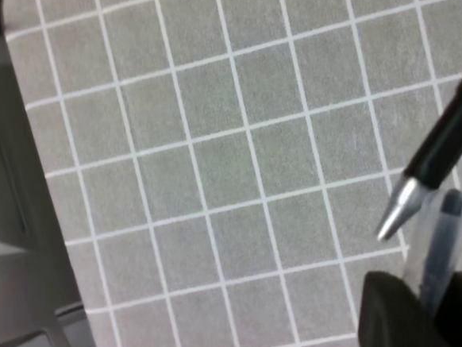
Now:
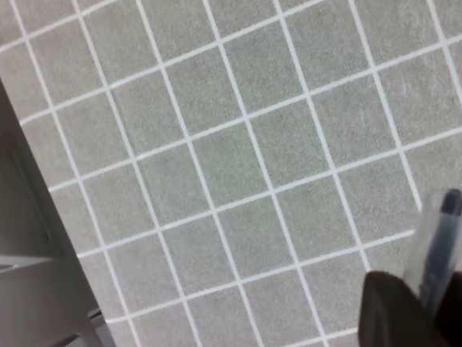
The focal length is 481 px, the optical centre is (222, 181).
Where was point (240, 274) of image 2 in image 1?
[224, 276]
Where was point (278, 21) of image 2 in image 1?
[287, 43]
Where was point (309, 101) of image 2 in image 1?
[307, 119]
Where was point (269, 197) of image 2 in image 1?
[260, 205]
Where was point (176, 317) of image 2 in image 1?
[158, 312]
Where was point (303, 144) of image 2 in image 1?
[298, 159]
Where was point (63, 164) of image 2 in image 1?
[64, 152]
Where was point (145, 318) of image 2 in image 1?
[127, 311]
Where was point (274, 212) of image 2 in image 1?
[263, 219]
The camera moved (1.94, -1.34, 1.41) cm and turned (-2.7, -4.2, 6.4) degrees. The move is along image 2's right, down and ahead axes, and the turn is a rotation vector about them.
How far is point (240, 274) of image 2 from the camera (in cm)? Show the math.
Same point in image 1: (224, 276)
Lens distortion: small
Without the rotation = (224, 276) rotated by (2.7, 4.2, -6.4) degrees = (268, 250)
Disparity in x = 268 − 240 = 28 px
Pixels from centre = 268 − 222 = 46 px
Depth = (focal length × move right − pixels from centre × move ahead) / disparity = (481 × 1.94 − 46 × 1.41) / 28 = (933.14 − 64.86) / 28 = 868.28 / 28 = 31.0 cm
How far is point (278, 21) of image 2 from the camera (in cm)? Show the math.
Same point in image 1: (287, 43)
Lens distortion: small
Without the rotation = (287, 43) rotated by (2.7, 4.2, -6.4) degrees = (307, 8)
Disparity in x = 307 − 278 = 29 px
Pixels from centre = 307 − 222 = 85 px
Depth = (focal length × move right − pixels from centre × move ahead) / disparity = (481 × 1.94 − 85 × 1.41) / 29 = (933.14 − 119.85) / 29 = 813.29 / 29 = 28.0 cm
